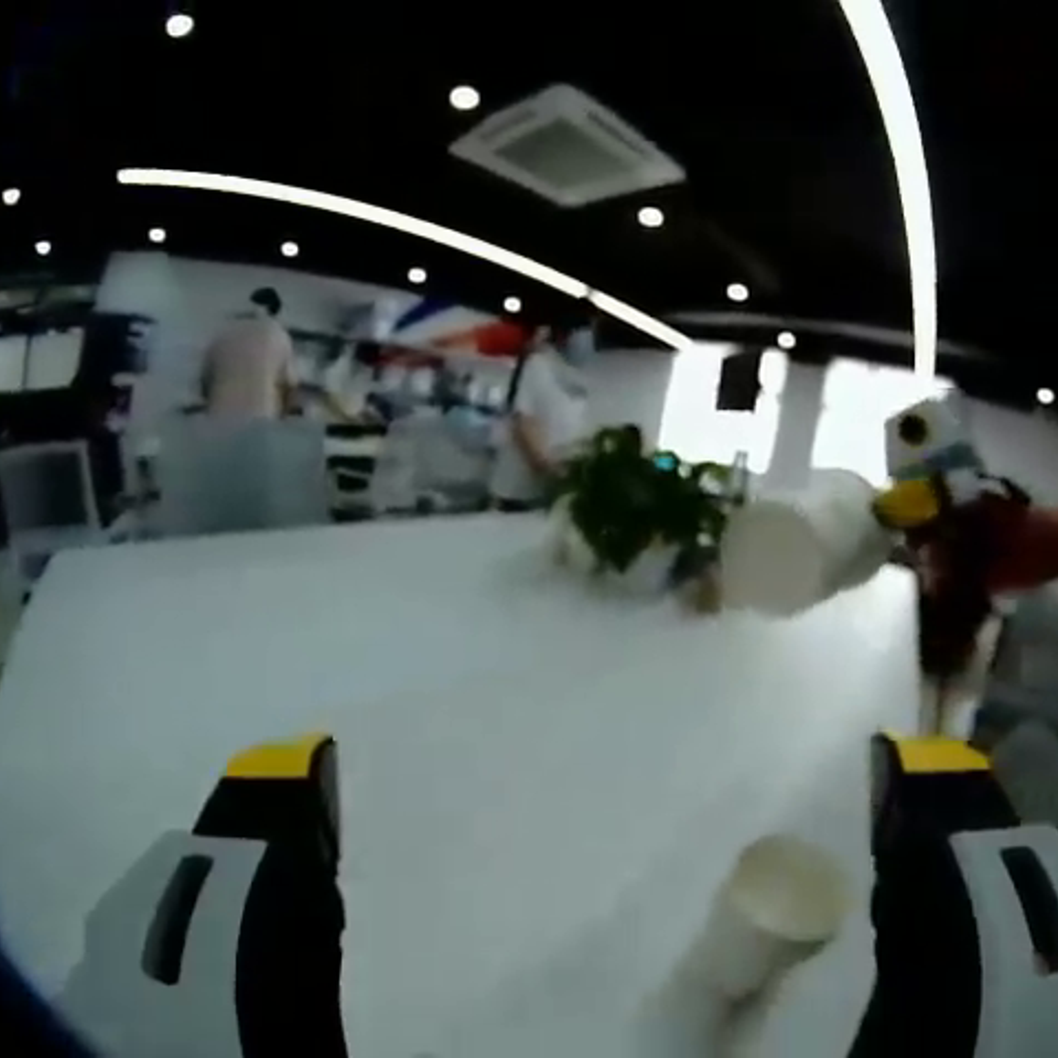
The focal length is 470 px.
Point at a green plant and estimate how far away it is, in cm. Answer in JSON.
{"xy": [635, 497], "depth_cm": 78.4}
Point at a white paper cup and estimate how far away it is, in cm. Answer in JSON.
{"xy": [801, 545], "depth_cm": 17.8}
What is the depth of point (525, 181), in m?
2.09
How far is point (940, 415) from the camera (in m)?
0.26
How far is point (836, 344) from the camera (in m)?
4.56
